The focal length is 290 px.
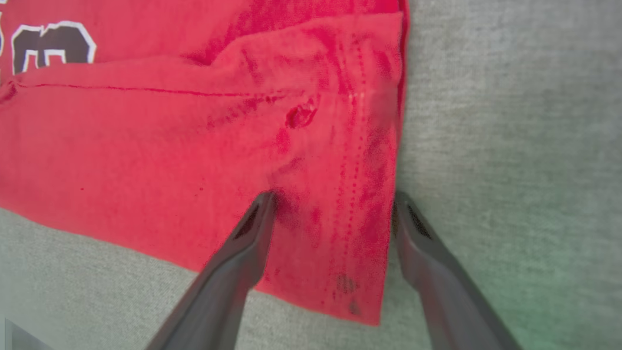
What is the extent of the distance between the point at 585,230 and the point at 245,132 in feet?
0.364

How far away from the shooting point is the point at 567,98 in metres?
0.072

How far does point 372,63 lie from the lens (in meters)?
0.087

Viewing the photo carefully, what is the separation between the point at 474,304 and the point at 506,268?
0.094 feet

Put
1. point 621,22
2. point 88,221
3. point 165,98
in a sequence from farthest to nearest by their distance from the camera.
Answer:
point 88,221
point 165,98
point 621,22

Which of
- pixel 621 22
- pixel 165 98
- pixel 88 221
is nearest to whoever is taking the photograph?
pixel 621 22

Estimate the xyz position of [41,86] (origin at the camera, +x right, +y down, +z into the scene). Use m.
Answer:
(-0.144, -0.048, 0.157)

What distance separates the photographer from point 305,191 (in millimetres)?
102

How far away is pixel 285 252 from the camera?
0.109 meters

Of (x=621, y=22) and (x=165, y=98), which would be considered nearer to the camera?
(x=621, y=22)

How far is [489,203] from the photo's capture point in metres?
0.080

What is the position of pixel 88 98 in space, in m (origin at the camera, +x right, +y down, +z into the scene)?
(-0.105, -0.036, 0.140)

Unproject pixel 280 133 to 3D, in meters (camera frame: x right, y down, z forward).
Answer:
(-0.011, -0.015, 0.104)

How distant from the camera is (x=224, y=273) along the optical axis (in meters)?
0.072

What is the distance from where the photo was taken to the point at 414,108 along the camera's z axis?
3.40 inches

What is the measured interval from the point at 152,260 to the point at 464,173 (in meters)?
0.138

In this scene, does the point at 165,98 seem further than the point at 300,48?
Yes

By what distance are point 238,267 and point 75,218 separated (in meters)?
0.133

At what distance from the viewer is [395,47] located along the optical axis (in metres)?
0.084

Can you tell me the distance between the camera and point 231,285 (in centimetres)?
7.1

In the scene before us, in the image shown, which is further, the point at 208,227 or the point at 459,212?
the point at 208,227

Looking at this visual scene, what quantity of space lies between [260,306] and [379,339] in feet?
0.157

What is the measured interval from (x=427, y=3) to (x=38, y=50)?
0.195 metres
